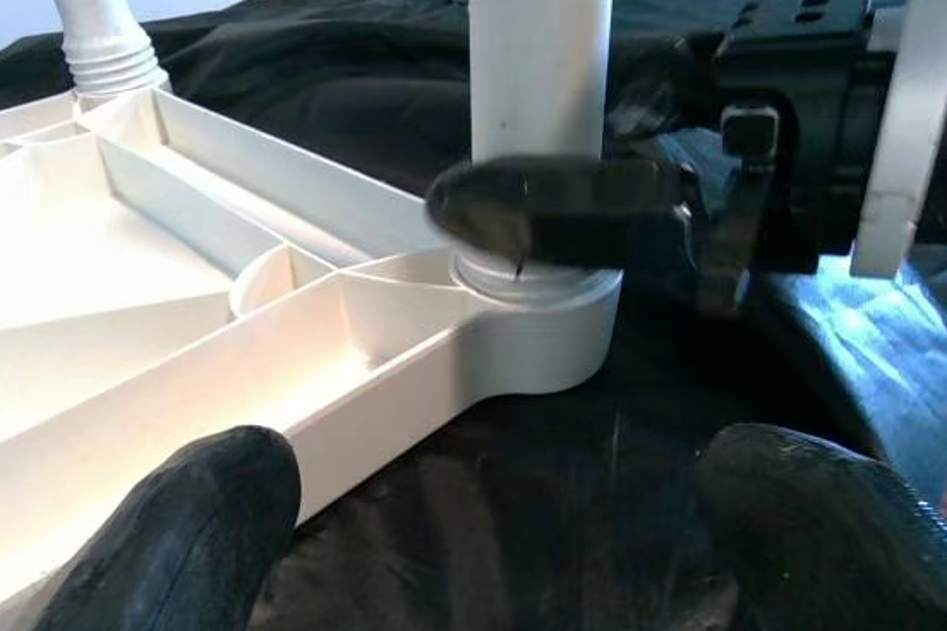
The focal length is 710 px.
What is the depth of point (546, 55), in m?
0.183
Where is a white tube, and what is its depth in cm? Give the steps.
Position in the image: (108, 48)
Opposite edges: (64, 43), (137, 25)
Size in pixels = √((137 − 64)² + (43 − 25)²) = 75 px
Actual size ≈ 3.8 cm
Distance from the camera = focal length × actual size / size in pixels = 710 × 3.8 / 75 = 36.0 cm
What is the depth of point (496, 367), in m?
0.227
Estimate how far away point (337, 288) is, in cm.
22.7
